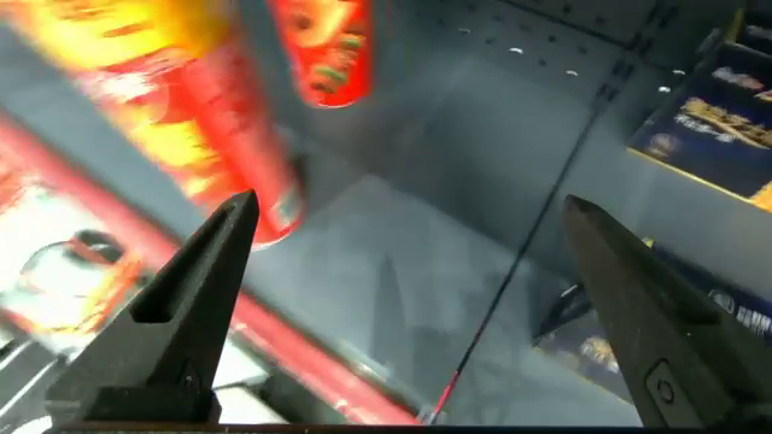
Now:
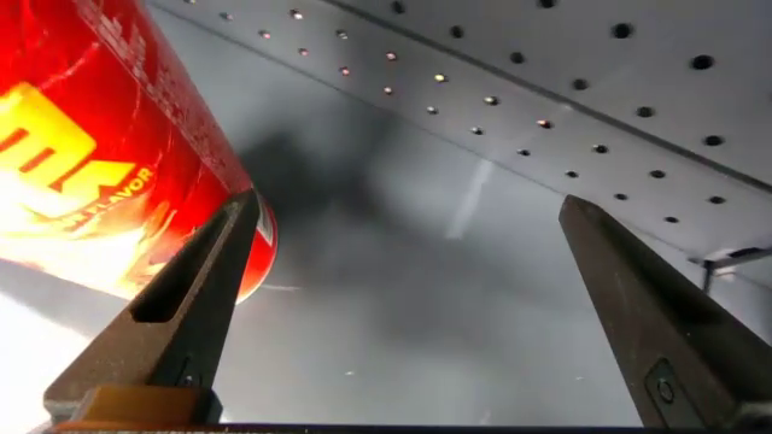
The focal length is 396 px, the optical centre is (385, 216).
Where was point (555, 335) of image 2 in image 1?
[512, 134]
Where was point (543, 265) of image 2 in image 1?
[509, 100]
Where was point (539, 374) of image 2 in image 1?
[500, 151]
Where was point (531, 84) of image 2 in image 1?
out of view
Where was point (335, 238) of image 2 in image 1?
[386, 81]
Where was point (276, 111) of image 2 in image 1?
hidden
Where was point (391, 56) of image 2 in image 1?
out of view
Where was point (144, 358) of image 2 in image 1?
on the gripper
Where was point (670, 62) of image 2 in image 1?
out of view
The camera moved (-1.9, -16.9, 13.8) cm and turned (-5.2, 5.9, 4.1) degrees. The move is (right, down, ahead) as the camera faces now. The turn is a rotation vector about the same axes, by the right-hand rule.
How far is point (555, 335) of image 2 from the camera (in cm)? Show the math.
In image 1: (512, 134)
Lens distortion: small
Without the rotation = (512, 134) rotated by (5.2, -5.9, -4.1) degrees = (463, 91)
Parallax in y = 91 - 335 = -244 px
Pixels from centre = 91 - 216 = -125 px
Depth = (focal length * move down - pixels from centre * move ahead) / parallax = (396 * (-16.9) - (-125) * 13.8) / (-244) = (-6692.4 - (-1725)) / (-244) = -4967.4 / (-244) = 20.4 cm
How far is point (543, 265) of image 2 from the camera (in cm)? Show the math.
In image 1: (509, 100)
Lens distortion: small
Without the rotation = (509, 100) rotated by (5.2, -5.9, -4.1) degrees = (459, 56)
Parallax in y = 56 - 265 = -209 px
Pixels from centre = 56 - 216 = -160 px
Depth = (focal length * move down - pixels from centre * move ahead) / parallax = (396 * (-16.9) - (-160) * 13.8) / (-209) = (-6692.4 - (-2208)) / (-209) = -4484.4 / (-209) = 21.5 cm
